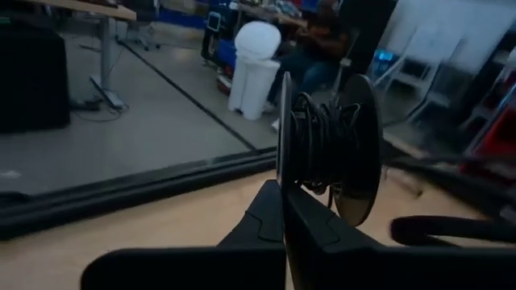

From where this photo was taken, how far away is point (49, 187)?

1.27 m.

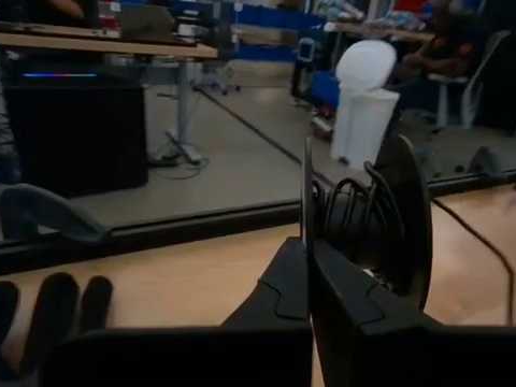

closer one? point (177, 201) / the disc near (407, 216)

The disc near (407, 216).

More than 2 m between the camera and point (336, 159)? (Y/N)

Y.

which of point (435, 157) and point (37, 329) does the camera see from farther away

Point (435, 157).

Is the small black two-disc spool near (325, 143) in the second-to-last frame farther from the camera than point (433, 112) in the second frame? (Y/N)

N.

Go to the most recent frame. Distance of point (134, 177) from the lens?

1.98 m.

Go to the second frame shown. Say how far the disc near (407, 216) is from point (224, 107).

3.86 m.

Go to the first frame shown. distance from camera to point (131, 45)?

4.05 m.

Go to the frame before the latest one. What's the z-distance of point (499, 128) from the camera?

1.43 m.

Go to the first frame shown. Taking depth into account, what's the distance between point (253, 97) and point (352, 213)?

2.60 m.

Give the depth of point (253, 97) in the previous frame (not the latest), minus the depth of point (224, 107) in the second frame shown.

-1.19 m.

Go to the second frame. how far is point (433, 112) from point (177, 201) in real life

2.23 m.

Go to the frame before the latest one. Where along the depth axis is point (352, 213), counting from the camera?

0.12 m.

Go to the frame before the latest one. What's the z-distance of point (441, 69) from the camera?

3.06 m.

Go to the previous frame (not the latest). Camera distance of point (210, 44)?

3.89 m.

